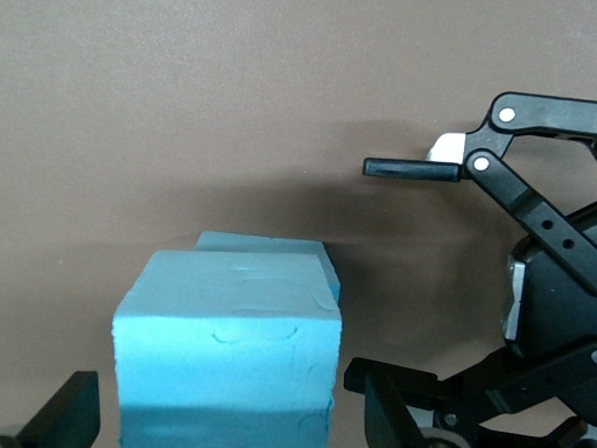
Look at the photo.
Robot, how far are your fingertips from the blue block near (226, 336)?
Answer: 5.1cm.
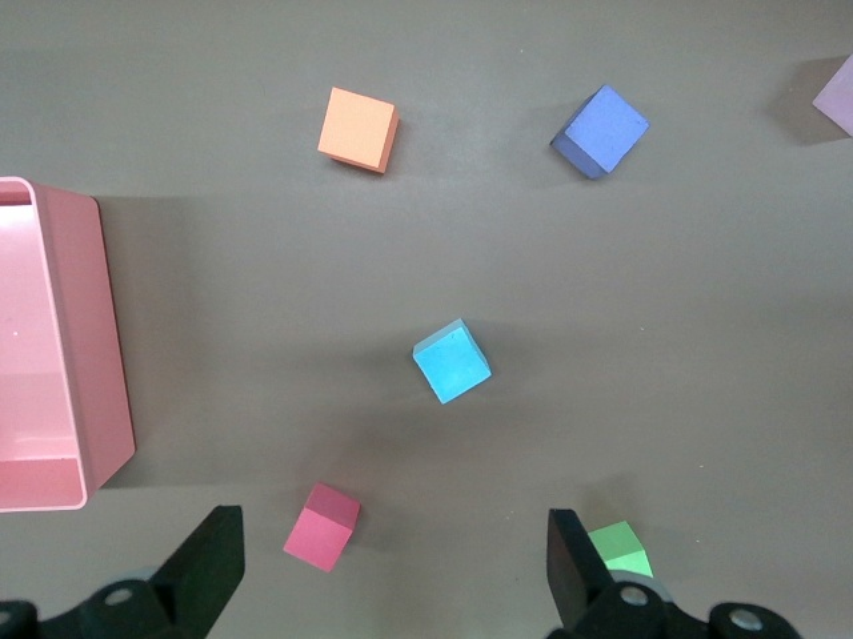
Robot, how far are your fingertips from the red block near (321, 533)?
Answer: 44.4cm.
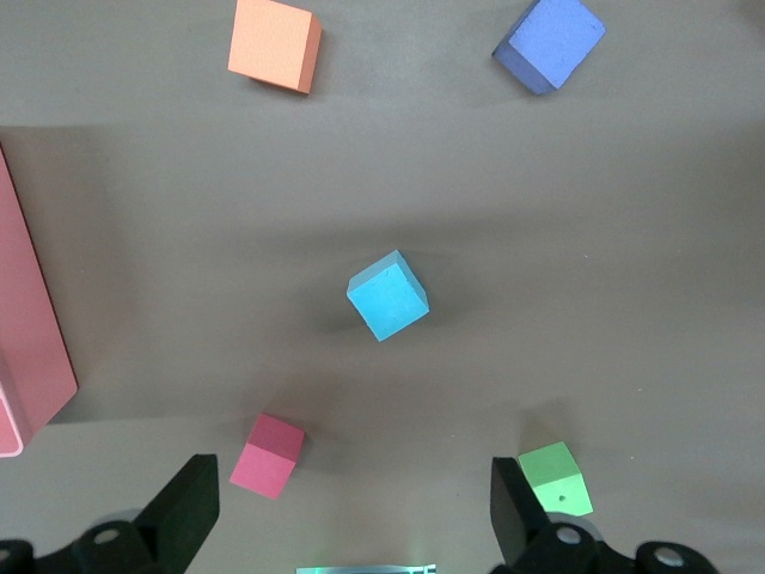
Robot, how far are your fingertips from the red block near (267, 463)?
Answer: 39.2cm.
